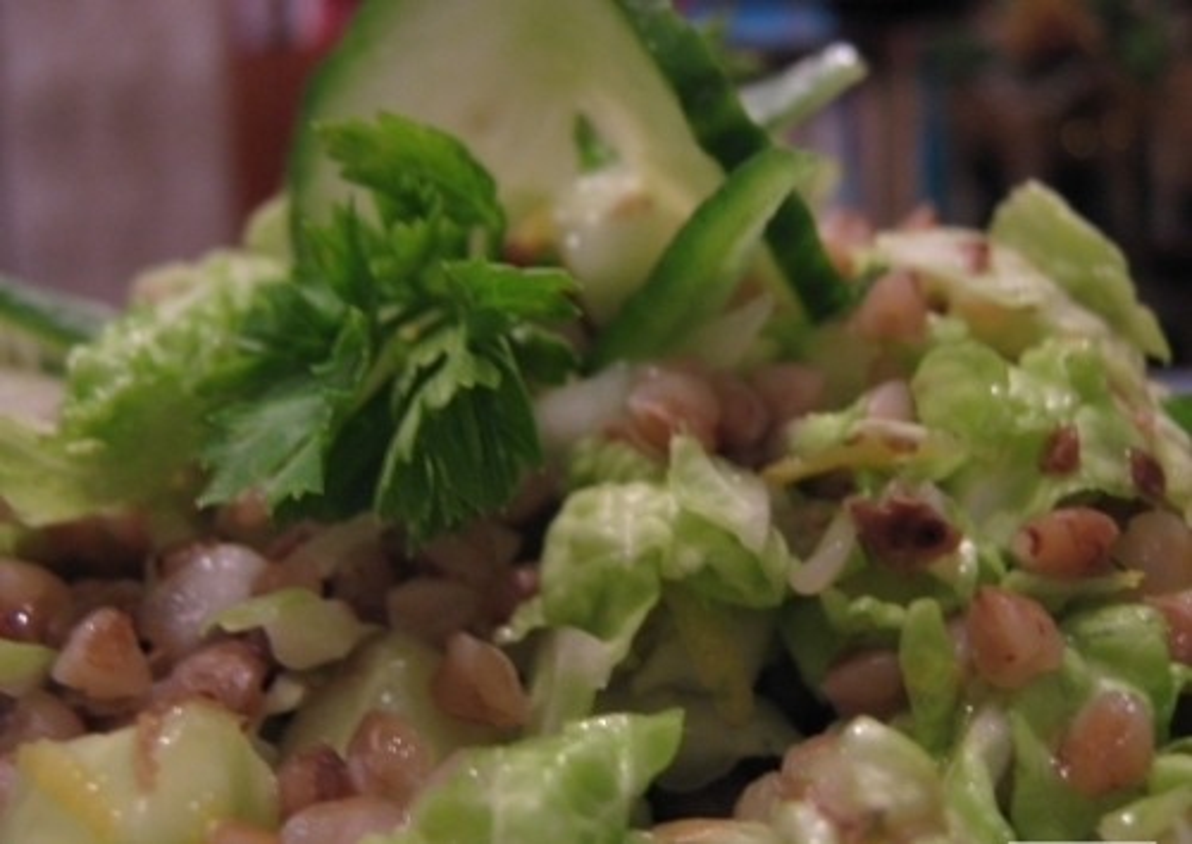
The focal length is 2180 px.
(1) For my lab report, what is the width of the light green lettuce piece at (661, 587)? Measure in centimeters.
Solution: 2.1 centimetres.
(2) Looking at the parsley sprig, how wide is it? Measure in centimeters.
Solution: 2.7 centimetres.
(3) Need depth of the green cucumber peel at (702, 261) from the camera. Measure in centimeters.
Solution: 15.8 centimetres.
(4) Guess how far the light green lettuce piece at (661, 587) is from the lens. Measure in centimeters.
Solution: 14.8 centimetres.
